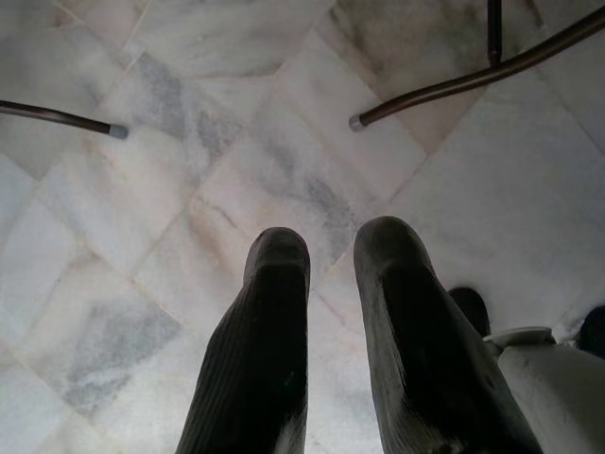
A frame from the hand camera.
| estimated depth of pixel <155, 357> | 0.712 metres |
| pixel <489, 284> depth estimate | 0.633 metres |
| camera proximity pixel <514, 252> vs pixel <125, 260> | Pixel <514, 252> |
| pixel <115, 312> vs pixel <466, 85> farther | Pixel <115, 312> |
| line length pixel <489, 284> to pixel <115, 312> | 0.669 metres |
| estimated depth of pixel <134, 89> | 0.755 metres |
